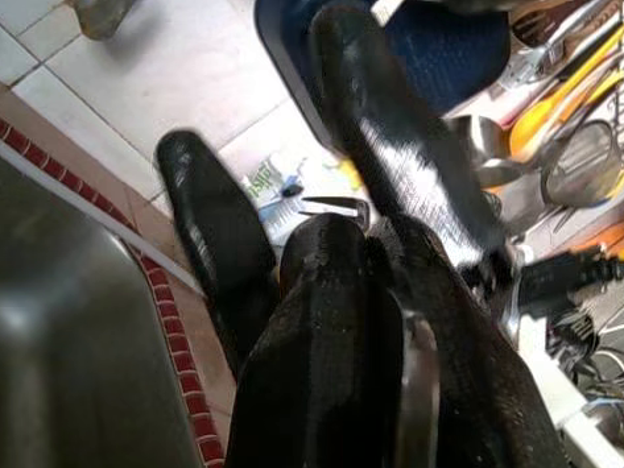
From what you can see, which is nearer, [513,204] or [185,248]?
[185,248]

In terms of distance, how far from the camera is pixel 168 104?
54.3cm

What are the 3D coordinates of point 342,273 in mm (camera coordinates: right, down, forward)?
(4, 5, 73)

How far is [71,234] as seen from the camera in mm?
481

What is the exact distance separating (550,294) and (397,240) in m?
0.11

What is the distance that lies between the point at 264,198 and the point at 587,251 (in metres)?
0.40

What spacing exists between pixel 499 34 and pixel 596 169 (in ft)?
1.58

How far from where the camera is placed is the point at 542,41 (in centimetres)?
63.9

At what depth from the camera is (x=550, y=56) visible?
696 mm

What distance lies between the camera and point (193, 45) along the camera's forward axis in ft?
1.67

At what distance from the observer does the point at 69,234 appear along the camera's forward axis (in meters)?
0.48

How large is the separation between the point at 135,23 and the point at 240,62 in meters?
0.12

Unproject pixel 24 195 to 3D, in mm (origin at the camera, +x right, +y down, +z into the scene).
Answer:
(-238, -32, 439)

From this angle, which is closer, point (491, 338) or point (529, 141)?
point (491, 338)

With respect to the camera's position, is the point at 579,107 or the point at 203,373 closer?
the point at 203,373

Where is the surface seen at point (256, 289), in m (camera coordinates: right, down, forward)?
(-0.012, 0.012, 0.114)

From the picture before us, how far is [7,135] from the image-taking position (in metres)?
0.41

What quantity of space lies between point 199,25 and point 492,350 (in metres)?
0.50

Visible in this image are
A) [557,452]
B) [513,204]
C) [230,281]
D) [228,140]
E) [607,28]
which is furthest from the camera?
[513,204]

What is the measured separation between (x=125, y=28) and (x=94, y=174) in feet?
0.48

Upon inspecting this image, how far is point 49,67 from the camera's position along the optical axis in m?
0.47

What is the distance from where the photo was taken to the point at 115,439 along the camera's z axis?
433mm

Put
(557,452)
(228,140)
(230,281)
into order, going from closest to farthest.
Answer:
(557,452) → (230,281) → (228,140)
